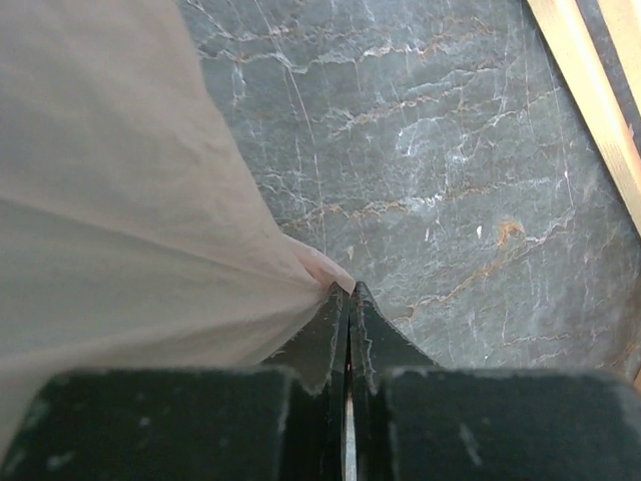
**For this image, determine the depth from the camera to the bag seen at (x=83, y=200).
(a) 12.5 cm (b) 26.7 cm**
(a) 12.5 cm

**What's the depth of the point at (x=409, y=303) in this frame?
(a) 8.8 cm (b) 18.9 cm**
(b) 18.9 cm

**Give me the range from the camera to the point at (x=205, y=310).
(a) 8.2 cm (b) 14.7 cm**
(b) 14.7 cm

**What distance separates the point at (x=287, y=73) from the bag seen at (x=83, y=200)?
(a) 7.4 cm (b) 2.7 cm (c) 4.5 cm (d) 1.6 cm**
(a) 7.4 cm

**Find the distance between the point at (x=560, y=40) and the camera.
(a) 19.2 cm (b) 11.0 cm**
(a) 19.2 cm

